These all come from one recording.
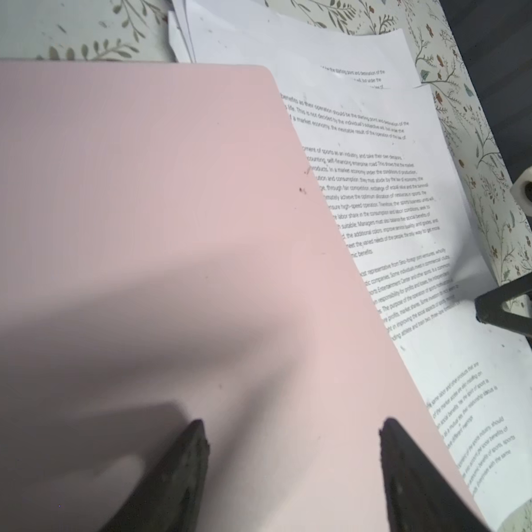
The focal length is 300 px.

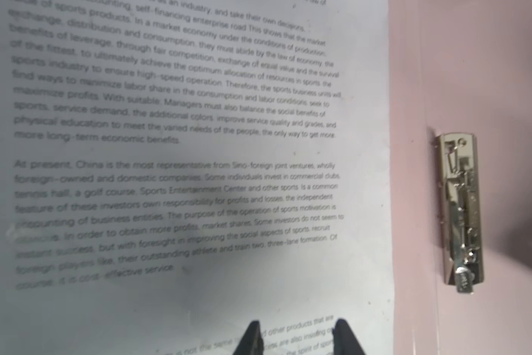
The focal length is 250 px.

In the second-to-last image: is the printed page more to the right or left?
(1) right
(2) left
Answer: (1)
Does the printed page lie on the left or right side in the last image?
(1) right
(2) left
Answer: (2)
